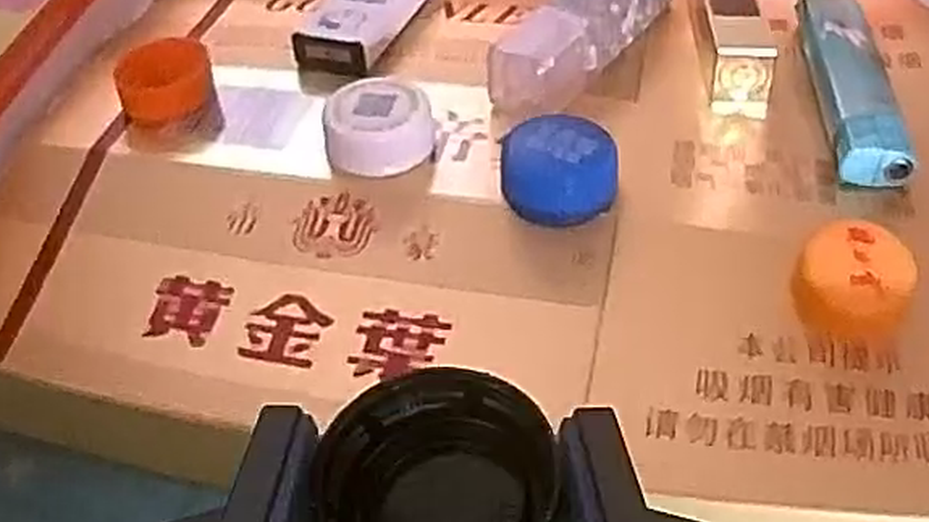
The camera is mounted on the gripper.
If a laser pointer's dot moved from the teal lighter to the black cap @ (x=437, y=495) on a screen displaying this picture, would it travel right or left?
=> left
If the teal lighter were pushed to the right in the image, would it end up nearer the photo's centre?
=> no
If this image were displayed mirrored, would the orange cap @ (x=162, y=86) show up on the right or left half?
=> right
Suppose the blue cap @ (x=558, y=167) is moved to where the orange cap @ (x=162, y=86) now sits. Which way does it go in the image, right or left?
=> left
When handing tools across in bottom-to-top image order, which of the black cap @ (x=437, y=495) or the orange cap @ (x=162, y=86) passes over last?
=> the orange cap
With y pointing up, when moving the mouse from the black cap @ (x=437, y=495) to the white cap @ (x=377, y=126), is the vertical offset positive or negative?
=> positive
